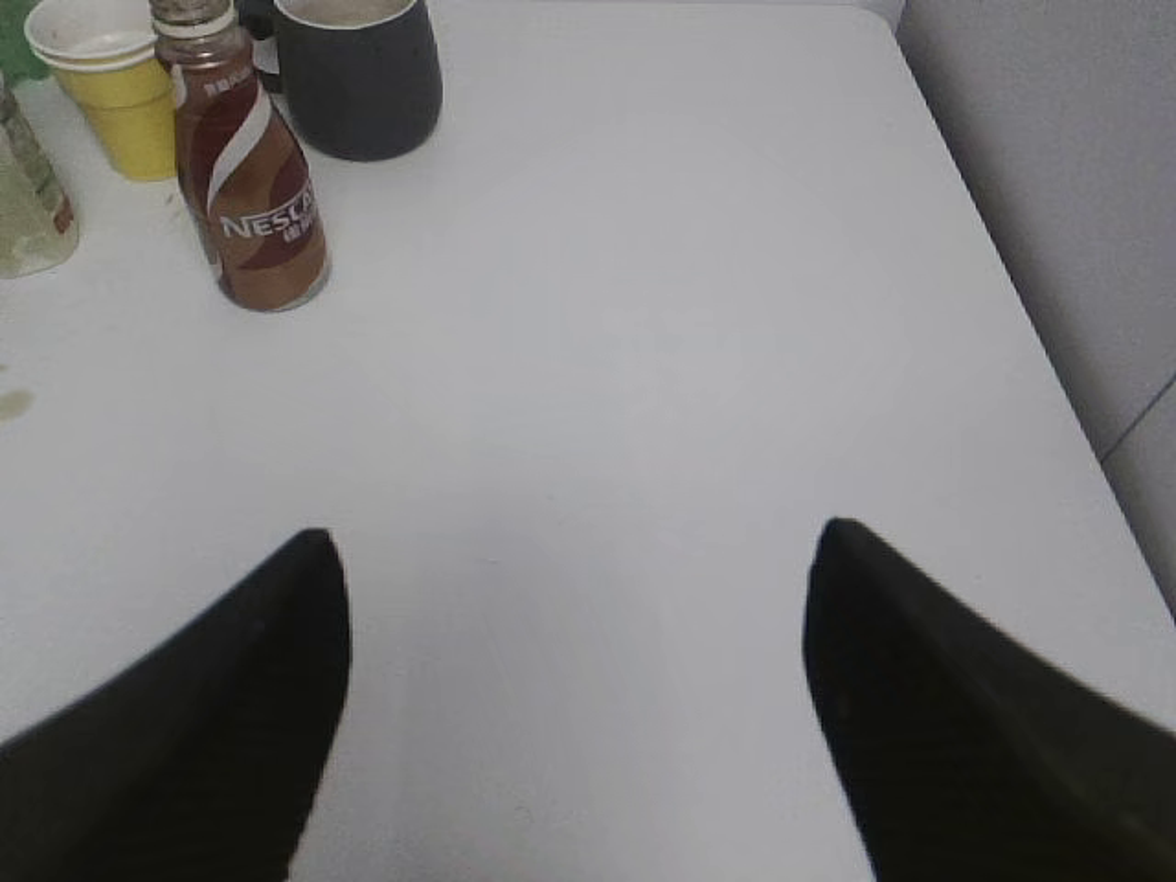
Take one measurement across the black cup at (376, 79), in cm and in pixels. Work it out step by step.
Real size ≈ 8.6 cm
Edge pixels: (282, 79), (440, 79)
Size in the image = 440 − 282 = 158 px
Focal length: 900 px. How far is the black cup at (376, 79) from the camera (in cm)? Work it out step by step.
Distance from the camera = focal length × real size ÷ size in the image = 900 × 8.6 ÷ 158 = 49.0 cm
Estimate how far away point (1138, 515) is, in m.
0.417
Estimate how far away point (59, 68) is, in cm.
44.4
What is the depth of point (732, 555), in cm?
38.0
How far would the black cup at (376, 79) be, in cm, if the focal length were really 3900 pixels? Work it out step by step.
Distance from the camera = focal length × real size ÷ size in the image = 3900 × 8.6 ÷ 158 = 212.3 cm
